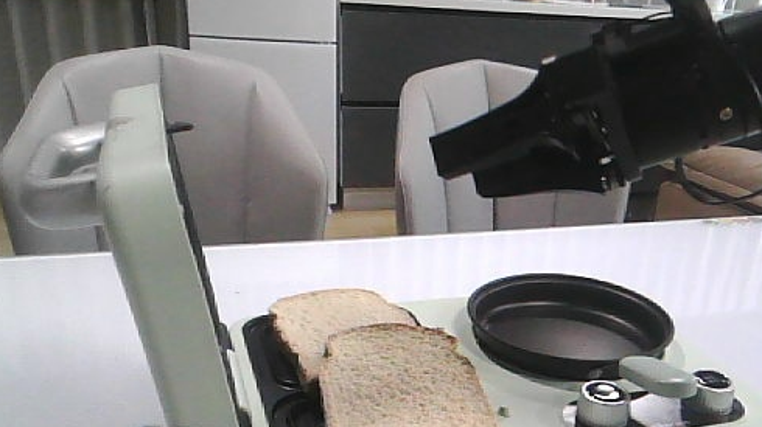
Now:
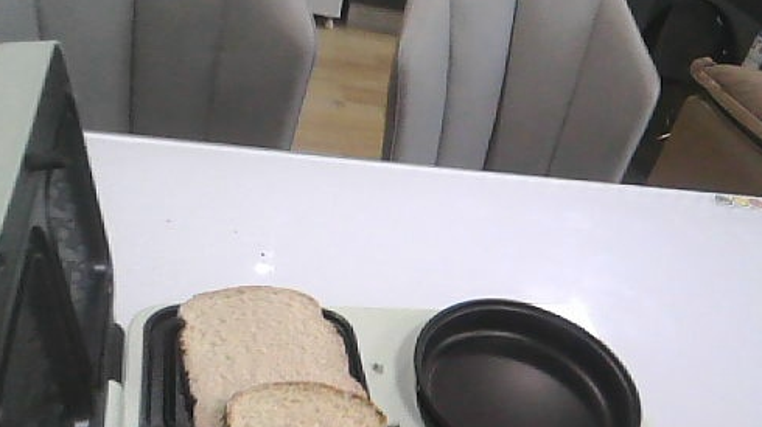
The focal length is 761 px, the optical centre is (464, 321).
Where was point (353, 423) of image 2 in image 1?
[430, 346]
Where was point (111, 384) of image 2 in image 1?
[228, 351]
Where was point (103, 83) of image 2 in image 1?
hidden
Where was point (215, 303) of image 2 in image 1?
[296, 303]
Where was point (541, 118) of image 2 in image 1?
[534, 210]
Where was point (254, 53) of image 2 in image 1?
[277, 197]
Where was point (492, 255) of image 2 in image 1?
hidden
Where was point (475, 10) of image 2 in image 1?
hidden
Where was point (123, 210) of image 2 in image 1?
hidden
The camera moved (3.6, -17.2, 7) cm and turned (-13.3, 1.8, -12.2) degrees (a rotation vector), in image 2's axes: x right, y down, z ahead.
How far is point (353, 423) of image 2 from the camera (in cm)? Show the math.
In image 1: (430, 346)
Lens distortion: small
Without the rotation = (430, 346) rotated by (13.3, -1.8, 12.2) degrees = (420, 158)
Disparity in y = 158 - 423 = -265 px
Pixels from centre = 158 - 321 = -163 px
Depth = (focal length × move down - pixels from centre × move ahead) / disparity = (761 × (-17.2) - (-163) × 7) / (-265) = (-13089.2 - (-1141)) / (-265) = -11948.2 / (-265) = 45.1 cm
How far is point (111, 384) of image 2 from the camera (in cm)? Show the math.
In image 1: (228, 351)
Lens distortion: small
Without the rotation = (228, 351) rotated by (13.3, -1.8, 12.2) degrees = (213, 117)
Disparity in y = 117 - 384 = -267 px
Pixels from centre = 117 - 321 = -204 px
Depth = (focal length × move down - pixels from centre × move ahead) / disparity = (761 × (-17.2) - (-204) × 7) / (-267) = (-13089.2 - (-1428)) / (-267) = -11661.2 / (-267) = 43.7 cm
